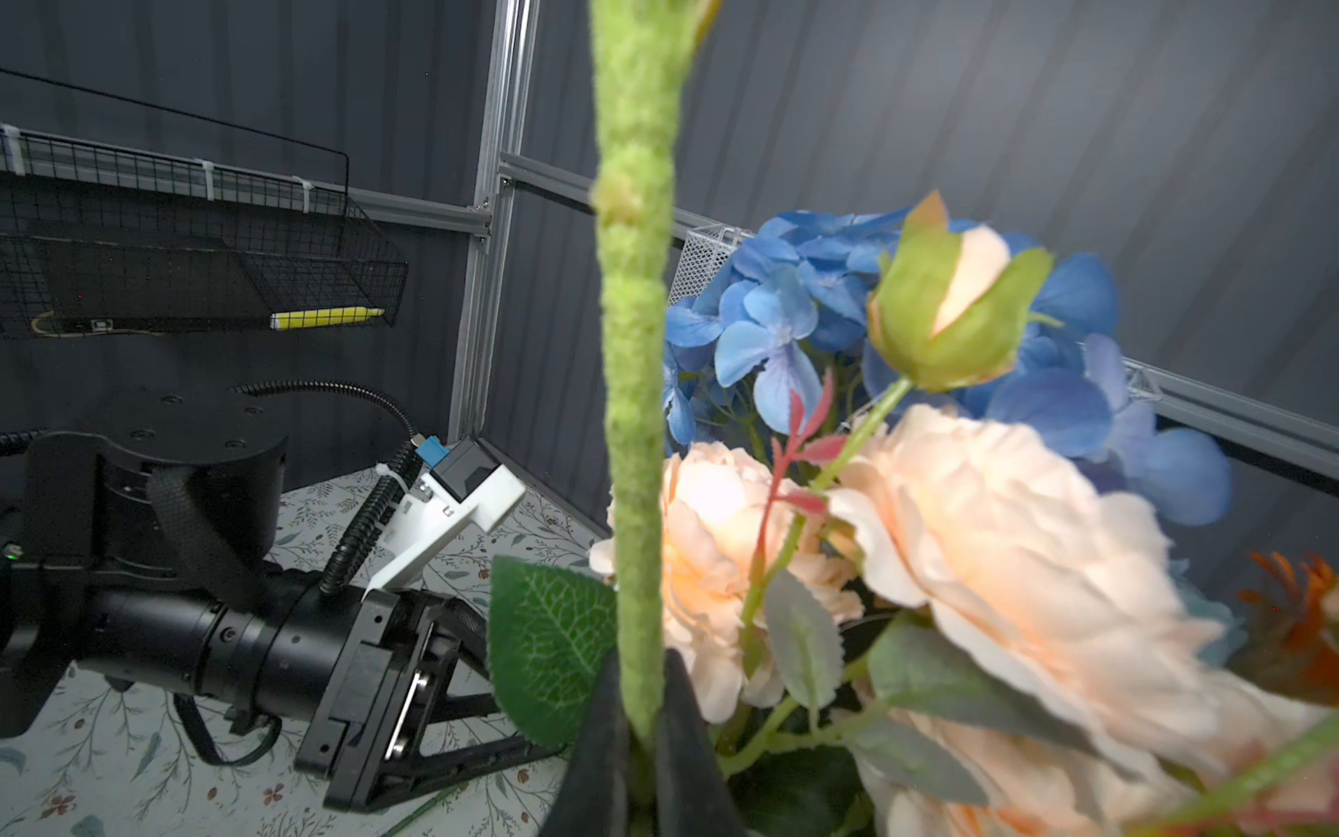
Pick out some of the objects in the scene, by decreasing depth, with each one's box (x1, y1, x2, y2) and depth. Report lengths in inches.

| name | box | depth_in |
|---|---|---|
| yellow pen | [270, 306, 384, 330] | 21.4 |
| blue hydrangea flower | [715, 267, 822, 432] | 5.5 |
| peach artificial flower | [590, 443, 863, 723] | 4.9 |
| blue hydrangea flower | [959, 233, 1117, 416] | 4.7 |
| blue hydrangea flower | [1085, 334, 1231, 526] | 4.6 |
| peach artificial flower | [829, 405, 1222, 777] | 3.0 |

